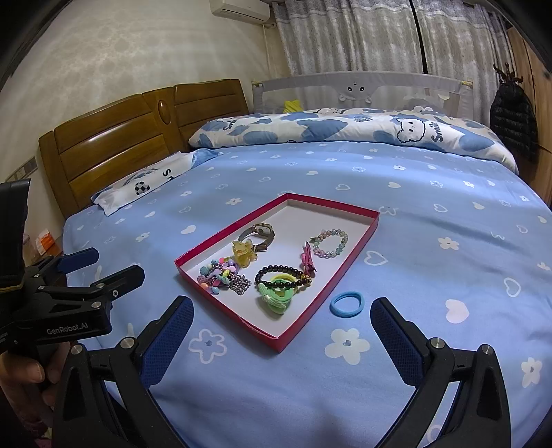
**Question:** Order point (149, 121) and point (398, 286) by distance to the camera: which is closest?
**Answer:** point (398, 286)

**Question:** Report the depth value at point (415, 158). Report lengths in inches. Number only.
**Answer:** 26.0

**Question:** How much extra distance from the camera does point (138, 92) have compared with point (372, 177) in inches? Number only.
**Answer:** 16.2

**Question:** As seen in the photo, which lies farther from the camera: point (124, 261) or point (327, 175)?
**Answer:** point (327, 175)

